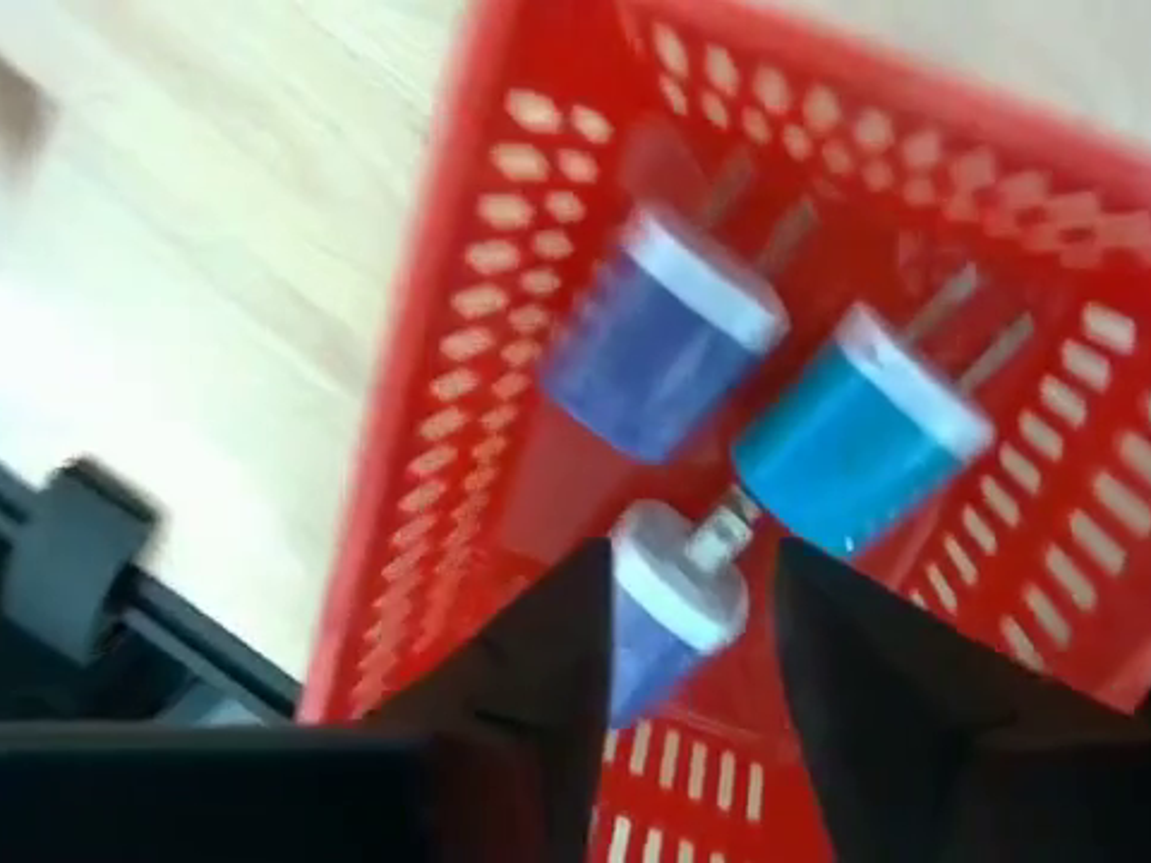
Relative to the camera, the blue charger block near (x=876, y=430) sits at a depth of 5 in.
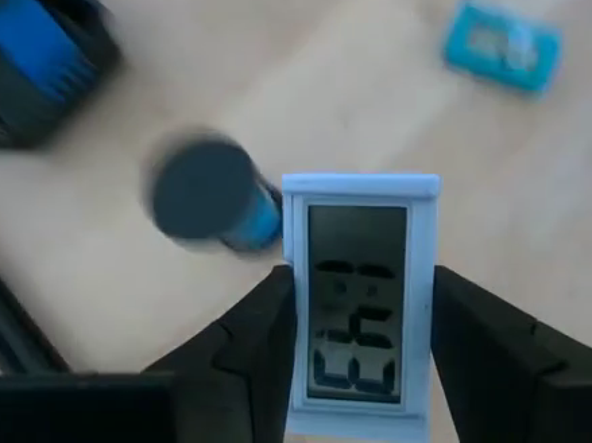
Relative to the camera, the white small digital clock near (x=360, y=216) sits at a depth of 4 in.
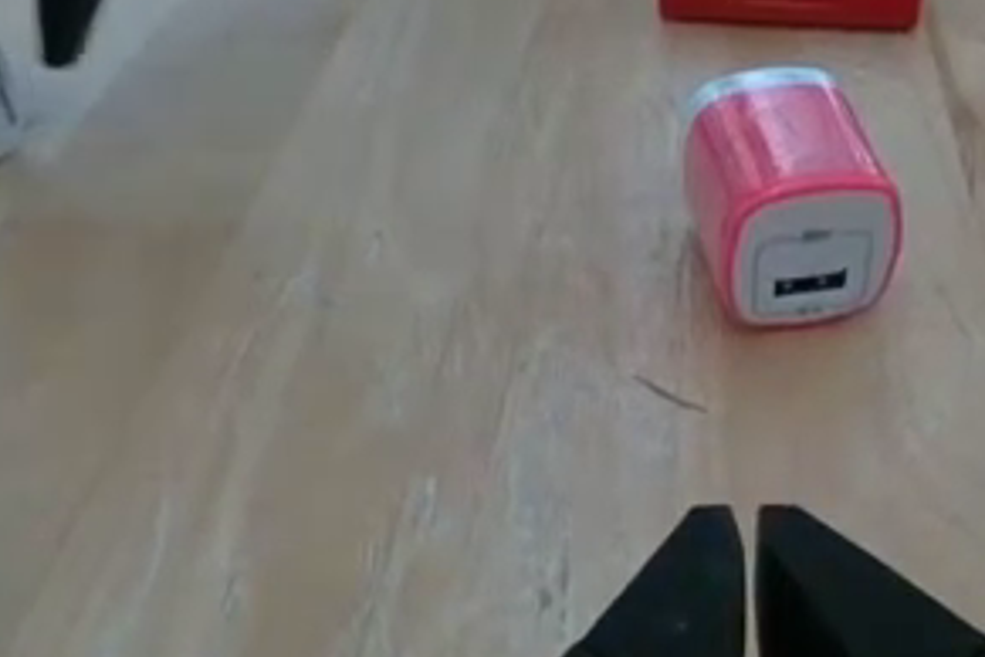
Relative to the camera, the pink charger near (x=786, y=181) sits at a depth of 7 in.
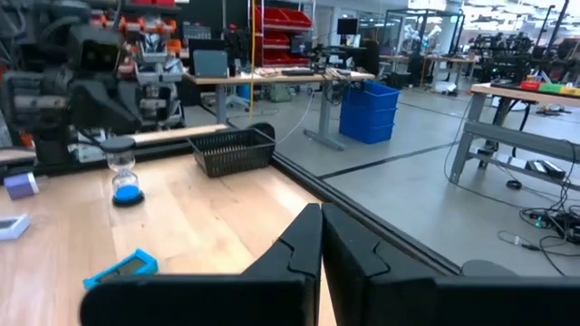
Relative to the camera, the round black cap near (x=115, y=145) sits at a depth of 16 in.
